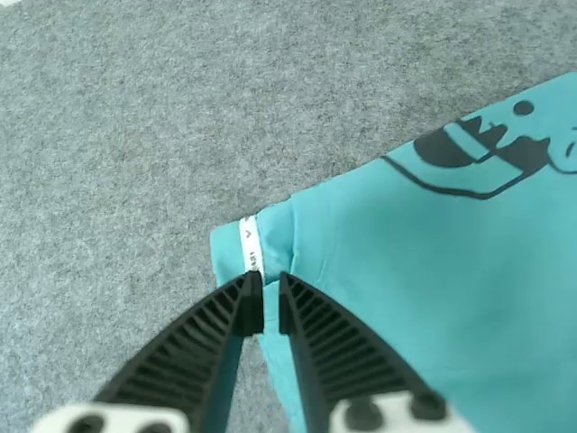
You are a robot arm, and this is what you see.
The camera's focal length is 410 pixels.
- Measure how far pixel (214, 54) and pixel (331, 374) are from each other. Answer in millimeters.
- That's roughly 275mm.
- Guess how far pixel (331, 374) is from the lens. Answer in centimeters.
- About 9.0cm.
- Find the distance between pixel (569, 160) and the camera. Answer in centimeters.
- 21.0cm.
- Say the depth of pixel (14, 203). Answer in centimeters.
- Looks like 31.6cm.
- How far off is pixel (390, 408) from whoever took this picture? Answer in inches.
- 3.0in from the camera.
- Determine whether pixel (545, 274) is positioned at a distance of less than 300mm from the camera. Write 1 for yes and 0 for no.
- 1
